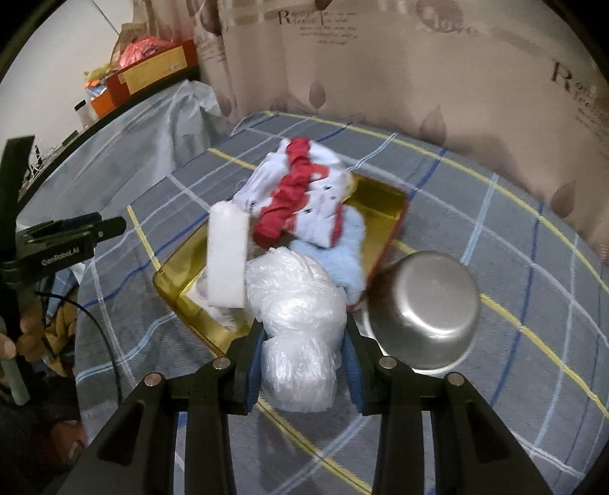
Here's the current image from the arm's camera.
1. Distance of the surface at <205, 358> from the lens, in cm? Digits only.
19.8
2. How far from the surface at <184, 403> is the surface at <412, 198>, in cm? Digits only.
33.1
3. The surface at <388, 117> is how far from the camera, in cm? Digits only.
38.3
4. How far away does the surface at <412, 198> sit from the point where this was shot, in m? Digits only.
0.295
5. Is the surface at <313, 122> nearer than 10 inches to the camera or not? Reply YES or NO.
NO.
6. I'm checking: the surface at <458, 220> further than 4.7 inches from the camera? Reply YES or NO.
YES.
